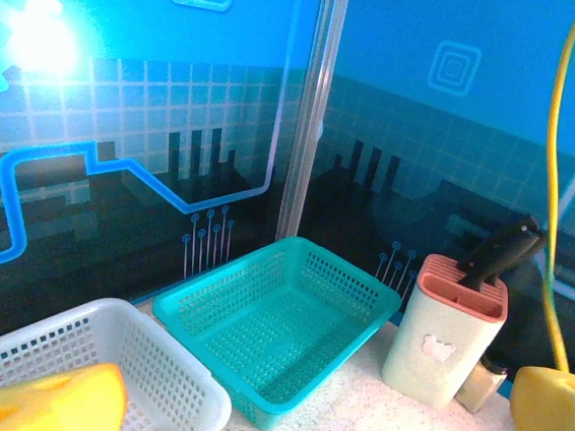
Please report the distance between the lens and the knife block.
Answer:
It's 0.55 m away.
distance camera the white basket at pixel (x=179, y=406)
Answer:
The white basket at pixel (x=179, y=406) sits about 0.50 m away.
Can the hand, opened 0.2 m, get around the knife block?
Answer:
yes
Camera-to-teal basket at pixel (x=273, y=319) range?
Answer:
It's roughly 0.74 m from the lens.
